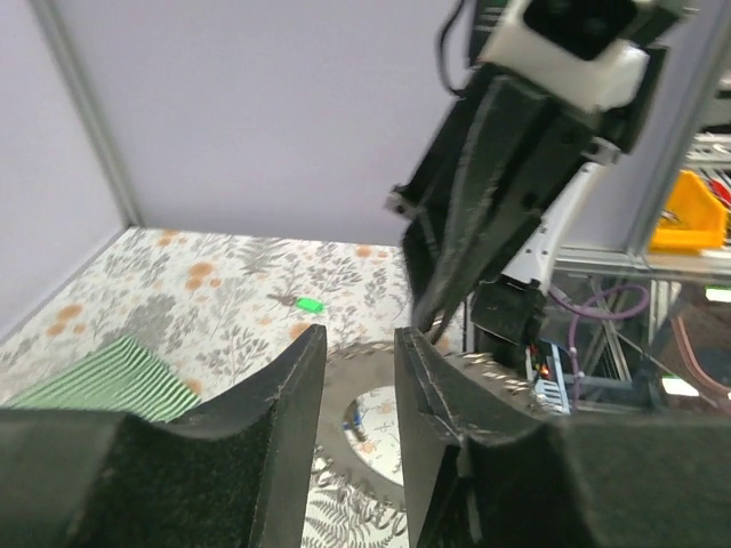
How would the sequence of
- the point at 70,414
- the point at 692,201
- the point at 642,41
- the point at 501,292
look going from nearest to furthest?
the point at 70,414
the point at 642,41
the point at 501,292
the point at 692,201

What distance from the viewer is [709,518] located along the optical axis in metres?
0.029

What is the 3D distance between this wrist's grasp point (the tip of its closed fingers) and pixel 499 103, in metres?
0.121

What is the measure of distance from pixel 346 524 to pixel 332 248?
19.95 inches

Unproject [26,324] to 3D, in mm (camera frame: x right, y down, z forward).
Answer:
(-558, 74, 716)

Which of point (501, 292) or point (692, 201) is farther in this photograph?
point (692, 201)

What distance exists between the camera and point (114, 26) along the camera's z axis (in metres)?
0.736

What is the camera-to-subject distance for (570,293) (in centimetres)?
77.0

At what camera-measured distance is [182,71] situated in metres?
0.763

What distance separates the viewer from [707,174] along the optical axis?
1.037 m

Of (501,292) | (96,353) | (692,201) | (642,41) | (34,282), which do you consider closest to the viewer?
(642,41)

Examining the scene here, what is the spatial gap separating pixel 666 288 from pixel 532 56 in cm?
74.3

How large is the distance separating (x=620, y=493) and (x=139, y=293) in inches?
33.34

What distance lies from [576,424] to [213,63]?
853 mm

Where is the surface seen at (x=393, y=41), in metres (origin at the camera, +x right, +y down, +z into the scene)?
(0.039, -0.366, 0.677)

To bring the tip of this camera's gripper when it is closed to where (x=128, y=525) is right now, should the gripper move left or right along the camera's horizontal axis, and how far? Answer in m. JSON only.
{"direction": "left", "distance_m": 0.017}

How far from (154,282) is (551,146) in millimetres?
756

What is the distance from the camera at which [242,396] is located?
0.279 ft

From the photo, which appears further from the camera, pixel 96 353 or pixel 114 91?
pixel 114 91

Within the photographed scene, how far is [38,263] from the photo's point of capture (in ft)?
2.520

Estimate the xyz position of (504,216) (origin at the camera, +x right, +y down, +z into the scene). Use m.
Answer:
(0.061, -0.029, 0.200)

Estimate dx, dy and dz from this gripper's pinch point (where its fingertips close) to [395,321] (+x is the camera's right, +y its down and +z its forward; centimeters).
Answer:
(4.7, 4.6, 54.5)

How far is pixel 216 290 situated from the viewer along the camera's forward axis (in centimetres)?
76.6

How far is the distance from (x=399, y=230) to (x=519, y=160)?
686 millimetres

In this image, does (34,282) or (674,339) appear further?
(34,282)

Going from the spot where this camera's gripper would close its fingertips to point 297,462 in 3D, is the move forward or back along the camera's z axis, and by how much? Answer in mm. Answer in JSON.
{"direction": "back", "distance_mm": 46}

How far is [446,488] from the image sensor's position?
6.9 centimetres
